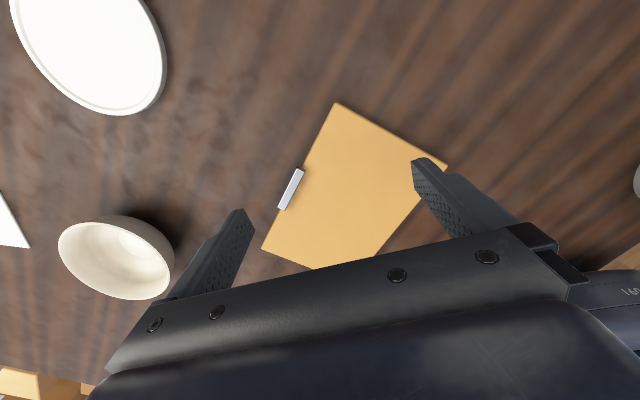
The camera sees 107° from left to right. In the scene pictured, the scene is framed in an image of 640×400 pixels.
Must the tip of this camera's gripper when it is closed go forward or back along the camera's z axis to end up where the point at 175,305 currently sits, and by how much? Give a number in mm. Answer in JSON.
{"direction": "back", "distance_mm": 81}

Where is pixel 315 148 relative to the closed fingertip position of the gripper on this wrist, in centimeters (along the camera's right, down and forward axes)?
(-0.9, -5.6, 10.8)

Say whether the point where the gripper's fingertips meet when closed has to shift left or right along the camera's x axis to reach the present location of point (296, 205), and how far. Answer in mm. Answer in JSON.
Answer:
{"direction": "left", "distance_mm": 34}

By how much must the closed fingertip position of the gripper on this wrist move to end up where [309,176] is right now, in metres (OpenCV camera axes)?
(-0.016, -0.027, 0.125)

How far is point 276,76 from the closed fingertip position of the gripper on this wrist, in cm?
15.5

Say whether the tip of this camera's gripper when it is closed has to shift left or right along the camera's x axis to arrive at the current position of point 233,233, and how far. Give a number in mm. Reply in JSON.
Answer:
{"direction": "left", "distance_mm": 55}

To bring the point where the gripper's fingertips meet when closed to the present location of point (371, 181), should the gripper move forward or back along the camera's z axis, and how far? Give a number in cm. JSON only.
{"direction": "forward", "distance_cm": 12.7}

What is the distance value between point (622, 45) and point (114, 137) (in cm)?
52.2

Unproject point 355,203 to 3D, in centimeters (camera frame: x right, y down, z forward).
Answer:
(4.5, 0.4, 29.8)

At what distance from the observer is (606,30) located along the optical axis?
215mm

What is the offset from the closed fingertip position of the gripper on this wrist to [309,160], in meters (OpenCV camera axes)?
(-0.016, -0.044, 0.115)

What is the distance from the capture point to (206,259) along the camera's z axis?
4.63 inches

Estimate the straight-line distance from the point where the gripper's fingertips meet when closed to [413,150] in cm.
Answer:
15.6

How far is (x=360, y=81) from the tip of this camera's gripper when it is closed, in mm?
149

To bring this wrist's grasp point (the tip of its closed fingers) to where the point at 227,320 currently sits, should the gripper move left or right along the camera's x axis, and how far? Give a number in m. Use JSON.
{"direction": "left", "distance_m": 0.029}

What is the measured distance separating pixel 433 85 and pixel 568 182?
215 mm

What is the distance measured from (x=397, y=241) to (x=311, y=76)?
23.8 centimetres

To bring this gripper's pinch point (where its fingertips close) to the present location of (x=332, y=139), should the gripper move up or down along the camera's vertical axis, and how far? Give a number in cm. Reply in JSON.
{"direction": "up", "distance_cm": 6.5}

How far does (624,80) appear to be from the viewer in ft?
0.77

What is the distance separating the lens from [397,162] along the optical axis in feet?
0.89
